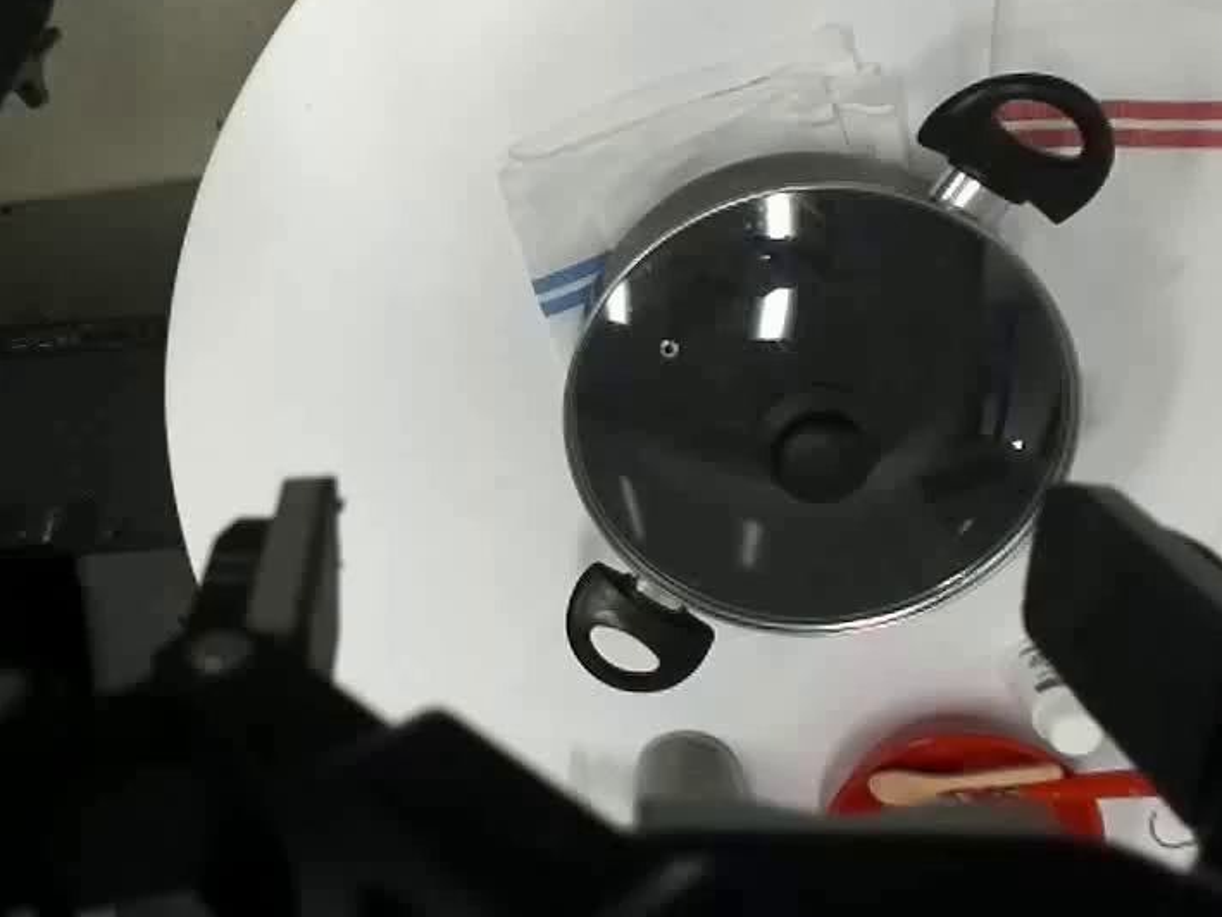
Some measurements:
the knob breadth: 2 inches
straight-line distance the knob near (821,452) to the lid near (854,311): 3 inches
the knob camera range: 23 inches
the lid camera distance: 24 inches
